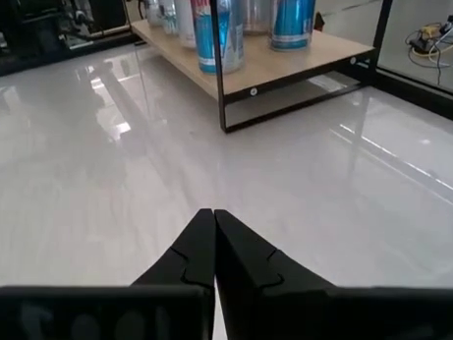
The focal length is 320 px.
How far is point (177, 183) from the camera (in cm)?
27.9
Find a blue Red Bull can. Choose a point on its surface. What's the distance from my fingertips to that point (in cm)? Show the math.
Where the fingertips would meet: pixel (215, 223), depth ~ 10.9 cm
Blue Red Bull can: pixel (292, 14), depth ~ 36.4 cm
Ahead = object depth - fingertip depth = 36.4 - 10.9 = 25.5 cm
Right of the fingertips ~ 11.3 cm
Down from the fingertips ~ -19.7 cm
Straight-line distance = sqrt(ahead**2 + right**2 + down**2) = sqrt(25.5**2 + 11.3**2 + (-19.7)**2) = 34.1 cm
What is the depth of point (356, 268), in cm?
19.2
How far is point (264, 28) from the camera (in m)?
0.436
